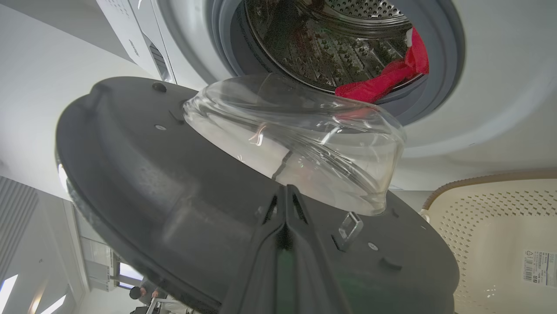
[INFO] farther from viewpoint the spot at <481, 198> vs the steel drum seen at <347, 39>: The steel drum seen at <347, 39>
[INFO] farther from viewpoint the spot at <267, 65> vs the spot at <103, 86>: The spot at <267, 65>
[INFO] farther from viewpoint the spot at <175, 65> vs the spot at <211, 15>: The spot at <175, 65>
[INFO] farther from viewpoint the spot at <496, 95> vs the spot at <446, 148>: The spot at <446, 148>
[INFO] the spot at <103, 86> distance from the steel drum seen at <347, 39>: 53.6 cm
